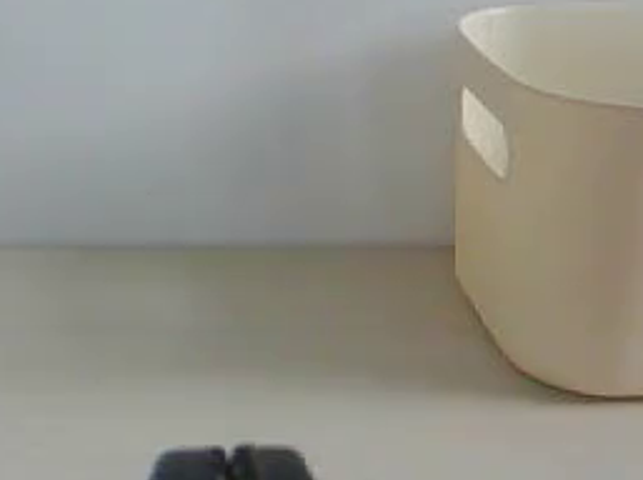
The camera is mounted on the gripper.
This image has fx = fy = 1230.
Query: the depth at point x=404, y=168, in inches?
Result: 25.7
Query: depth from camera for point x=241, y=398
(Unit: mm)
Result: 520
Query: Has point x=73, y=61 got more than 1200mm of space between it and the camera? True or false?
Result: False.
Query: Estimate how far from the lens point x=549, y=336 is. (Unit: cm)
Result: 52.2
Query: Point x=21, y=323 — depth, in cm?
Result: 57.3
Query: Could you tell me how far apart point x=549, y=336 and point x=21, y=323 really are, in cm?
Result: 24.1
